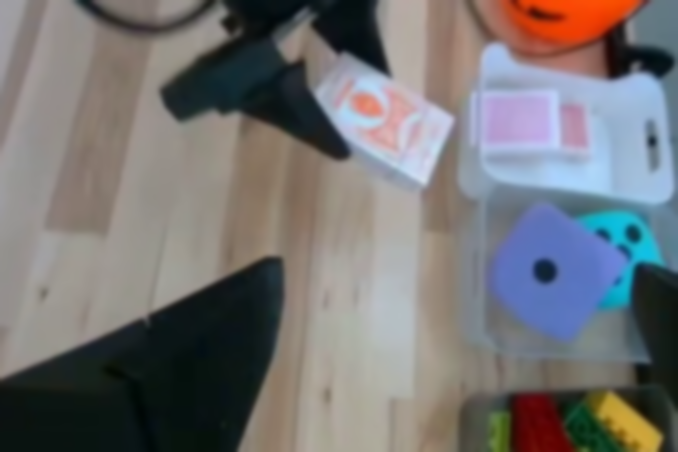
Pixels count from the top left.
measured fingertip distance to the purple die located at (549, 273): 26.0cm.
